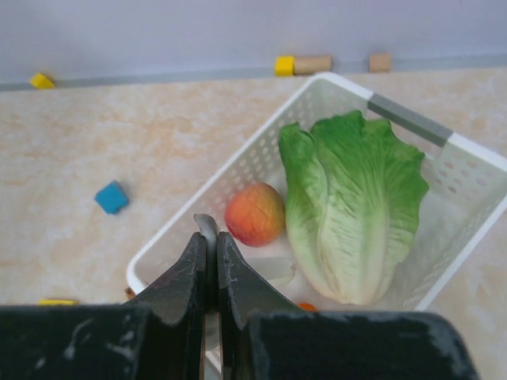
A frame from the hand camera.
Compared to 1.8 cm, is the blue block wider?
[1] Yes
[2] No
[1] Yes
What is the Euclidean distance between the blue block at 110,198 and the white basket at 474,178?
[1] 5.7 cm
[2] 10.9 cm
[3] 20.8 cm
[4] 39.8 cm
[4] 39.8 cm
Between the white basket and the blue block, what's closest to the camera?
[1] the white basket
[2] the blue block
[1] the white basket
